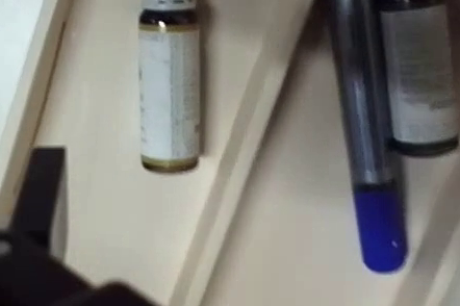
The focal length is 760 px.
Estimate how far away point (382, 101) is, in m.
0.29
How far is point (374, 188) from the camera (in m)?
0.30
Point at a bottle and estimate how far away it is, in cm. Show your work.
Pixel: (417, 53)
Edges: (383, 52), (452, 46)
Apparent size = sqrt((452 - 383)^2 + (52 - 46)^2) = 69 px
Physical size ≈ 2.5 cm
Distance = focal length * physical size / apparent size = 760 * 2.5 / 69 = 27.5 cm
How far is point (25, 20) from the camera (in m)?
0.32
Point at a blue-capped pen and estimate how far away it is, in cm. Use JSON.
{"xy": [359, 91], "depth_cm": 29.3}
